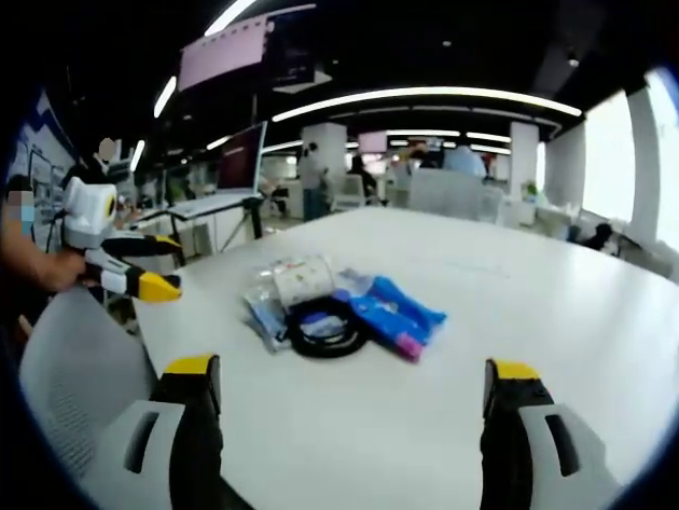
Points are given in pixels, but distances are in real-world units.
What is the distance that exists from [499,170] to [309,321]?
6.14m

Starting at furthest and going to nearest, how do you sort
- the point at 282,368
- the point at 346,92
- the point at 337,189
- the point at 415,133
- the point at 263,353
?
1. the point at 415,133
2. the point at 346,92
3. the point at 337,189
4. the point at 263,353
5. the point at 282,368

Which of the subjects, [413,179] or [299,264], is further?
[413,179]

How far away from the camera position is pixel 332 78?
276.3 cm

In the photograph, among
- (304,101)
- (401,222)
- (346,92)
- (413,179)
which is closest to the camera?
(401,222)

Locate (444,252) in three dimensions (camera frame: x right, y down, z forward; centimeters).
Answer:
(28.2, -0.7, 56.8)

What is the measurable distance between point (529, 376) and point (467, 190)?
1.35 metres

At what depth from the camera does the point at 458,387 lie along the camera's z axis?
192 millimetres

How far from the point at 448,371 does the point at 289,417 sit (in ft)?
0.59

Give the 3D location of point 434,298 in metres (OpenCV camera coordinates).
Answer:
(0.166, 0.075, 0.369)

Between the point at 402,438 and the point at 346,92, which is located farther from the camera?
the point at 346,92

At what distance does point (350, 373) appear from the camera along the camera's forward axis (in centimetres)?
23.0

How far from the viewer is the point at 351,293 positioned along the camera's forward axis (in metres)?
0.38

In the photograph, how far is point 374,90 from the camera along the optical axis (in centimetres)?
337.7

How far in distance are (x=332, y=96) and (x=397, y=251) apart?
4531 millimetres

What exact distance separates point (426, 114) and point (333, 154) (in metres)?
2.64

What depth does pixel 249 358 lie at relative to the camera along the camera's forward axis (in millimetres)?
249

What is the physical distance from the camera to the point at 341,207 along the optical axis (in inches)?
126.06

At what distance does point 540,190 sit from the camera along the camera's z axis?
2.26 meters

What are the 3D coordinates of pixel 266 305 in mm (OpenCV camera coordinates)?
(-116, 80, 343)

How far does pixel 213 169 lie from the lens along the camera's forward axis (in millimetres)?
4773

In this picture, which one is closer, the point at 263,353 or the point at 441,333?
the point at 263,353

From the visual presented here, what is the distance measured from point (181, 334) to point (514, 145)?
238.22 inches
